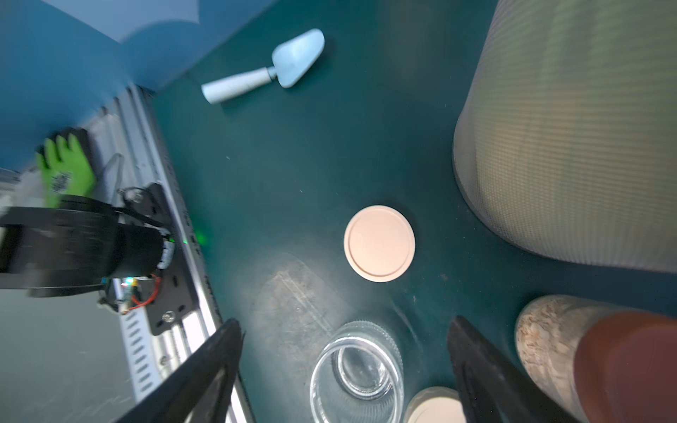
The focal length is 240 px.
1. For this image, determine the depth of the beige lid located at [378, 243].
I'd say 271 mm.
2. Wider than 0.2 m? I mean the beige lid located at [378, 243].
nope
